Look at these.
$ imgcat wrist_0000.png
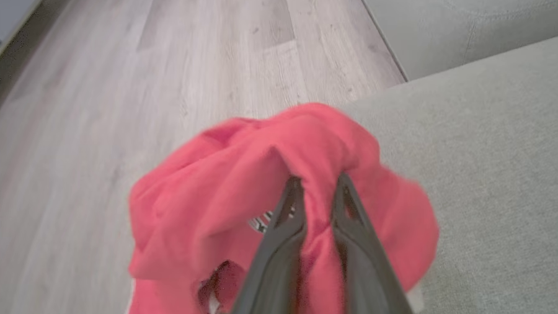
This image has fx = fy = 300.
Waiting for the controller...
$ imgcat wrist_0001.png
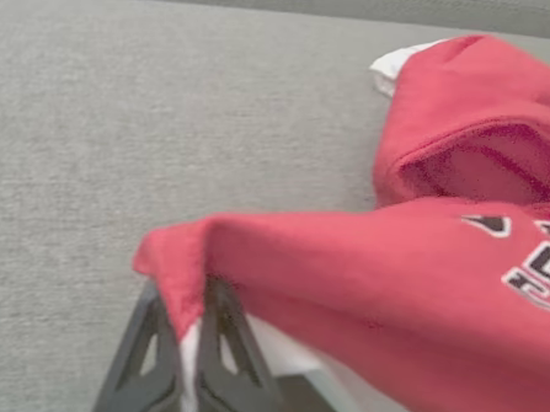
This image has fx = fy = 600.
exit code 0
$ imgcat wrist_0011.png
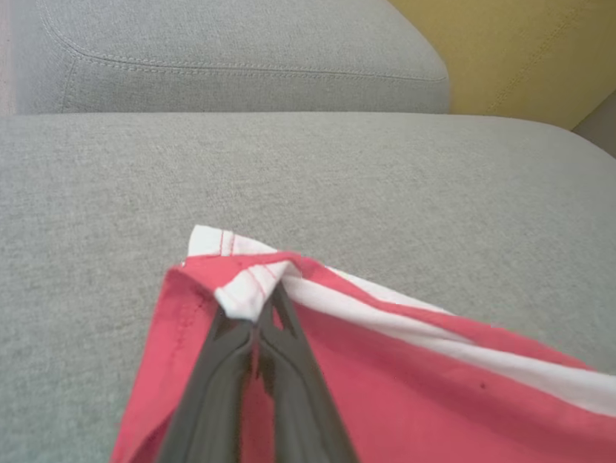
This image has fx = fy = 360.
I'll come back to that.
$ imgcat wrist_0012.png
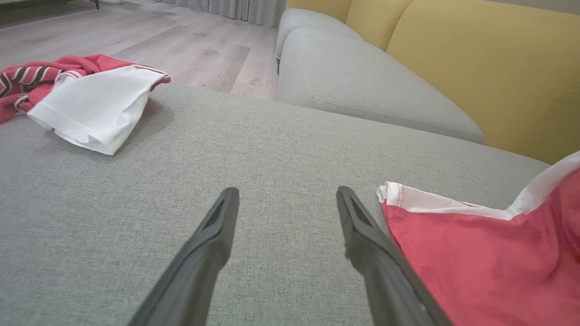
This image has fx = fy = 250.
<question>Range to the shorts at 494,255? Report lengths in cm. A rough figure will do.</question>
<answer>roughly 21 centimetres</answer>
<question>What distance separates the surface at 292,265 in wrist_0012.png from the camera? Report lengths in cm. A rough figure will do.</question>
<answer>roughly 18 centimetres</answer>
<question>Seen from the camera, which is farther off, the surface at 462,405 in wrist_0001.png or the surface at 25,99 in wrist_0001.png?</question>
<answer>the surface at 25,99 in wrist_0001.png</answer>
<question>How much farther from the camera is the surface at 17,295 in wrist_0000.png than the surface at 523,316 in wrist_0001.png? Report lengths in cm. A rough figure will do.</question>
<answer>84 centimetres</answer>
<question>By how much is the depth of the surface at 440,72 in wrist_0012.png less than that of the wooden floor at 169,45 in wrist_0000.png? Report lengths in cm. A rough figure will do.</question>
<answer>42 centimetres</answer>
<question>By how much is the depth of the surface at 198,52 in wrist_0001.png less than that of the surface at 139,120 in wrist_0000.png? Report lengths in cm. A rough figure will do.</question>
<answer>93 centimetres</answer>
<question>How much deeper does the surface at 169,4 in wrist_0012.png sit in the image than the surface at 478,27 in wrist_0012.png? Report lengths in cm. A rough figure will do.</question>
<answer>roughly 237 centimetres</answer>
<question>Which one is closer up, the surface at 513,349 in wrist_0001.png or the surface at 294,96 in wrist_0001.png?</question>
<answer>the surface at 513,349 in wrist_0001.png</answer>
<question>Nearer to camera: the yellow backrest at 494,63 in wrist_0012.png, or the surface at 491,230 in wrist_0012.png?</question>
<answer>the surface at 491,230 in wrist_0012.png</answer>
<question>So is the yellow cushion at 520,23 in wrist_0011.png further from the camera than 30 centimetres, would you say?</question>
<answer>yep</answer>
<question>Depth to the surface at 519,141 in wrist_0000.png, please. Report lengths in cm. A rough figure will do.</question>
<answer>roughly 26 centimetres</answer>
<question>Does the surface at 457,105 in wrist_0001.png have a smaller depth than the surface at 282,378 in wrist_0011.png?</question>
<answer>nope</answer>
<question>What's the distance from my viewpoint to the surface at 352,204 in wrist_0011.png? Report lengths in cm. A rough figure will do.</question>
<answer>roughly 21 centimetres</answer>
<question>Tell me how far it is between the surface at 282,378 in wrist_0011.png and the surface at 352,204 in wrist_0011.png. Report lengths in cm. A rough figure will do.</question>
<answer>roughly 15 centimetres</answer>
